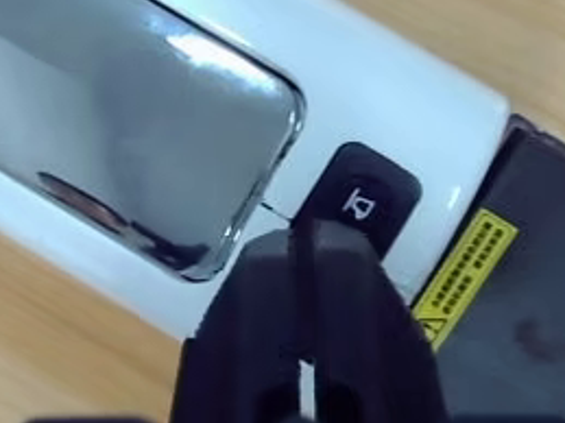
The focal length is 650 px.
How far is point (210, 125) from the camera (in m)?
0.138
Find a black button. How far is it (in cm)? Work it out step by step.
Location: (363, 192)
Edges: (320, 175), (403, 225)
Span in the image = √((403 − 320)² + (225 − 175)²) = 97 px
Real span ≈ 2.0 cm
Depth = focal length × real span ÷ span in the image = 650 × 2.0 ÷ 97 = 13.4 cm
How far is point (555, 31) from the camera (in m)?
0.329
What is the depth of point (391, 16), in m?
0.338
